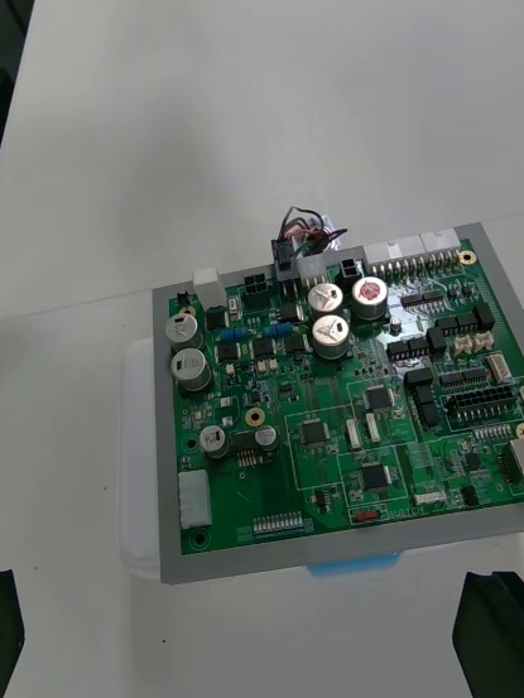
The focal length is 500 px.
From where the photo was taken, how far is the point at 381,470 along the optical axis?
22.3cm

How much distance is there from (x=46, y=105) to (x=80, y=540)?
0.611 meters

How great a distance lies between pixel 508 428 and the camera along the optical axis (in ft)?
0.737

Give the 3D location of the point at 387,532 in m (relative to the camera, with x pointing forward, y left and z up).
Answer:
(0.212, -0.053, -0.078)

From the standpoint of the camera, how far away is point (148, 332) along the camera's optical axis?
1.481 ft

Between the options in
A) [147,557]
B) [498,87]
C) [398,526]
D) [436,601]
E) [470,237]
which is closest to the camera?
[398,526]

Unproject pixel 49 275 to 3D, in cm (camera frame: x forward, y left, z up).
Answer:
(51.0, 22.2, 7.7)

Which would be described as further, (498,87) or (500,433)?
(498,87)

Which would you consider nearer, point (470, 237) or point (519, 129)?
point (470, 237)

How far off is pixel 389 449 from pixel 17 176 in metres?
0.593

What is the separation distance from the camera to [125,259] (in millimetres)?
505

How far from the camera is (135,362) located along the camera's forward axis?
0.307 m

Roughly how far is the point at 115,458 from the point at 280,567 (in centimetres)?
22.0

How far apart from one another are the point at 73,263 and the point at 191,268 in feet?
0.433

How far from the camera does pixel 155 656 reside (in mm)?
328

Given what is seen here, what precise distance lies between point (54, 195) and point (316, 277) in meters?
0.437

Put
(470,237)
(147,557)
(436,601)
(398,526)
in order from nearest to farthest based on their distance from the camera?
(398,526) → (147,557) → (470,237) → (436,601)

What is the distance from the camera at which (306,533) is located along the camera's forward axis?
216 millimetres

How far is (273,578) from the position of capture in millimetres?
342

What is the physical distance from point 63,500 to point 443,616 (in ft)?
0.926

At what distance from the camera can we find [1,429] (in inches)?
16.63

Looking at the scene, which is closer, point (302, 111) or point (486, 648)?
point (486, 648)

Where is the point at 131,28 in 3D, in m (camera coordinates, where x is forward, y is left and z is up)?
(0.764, 0.205, 0.505)
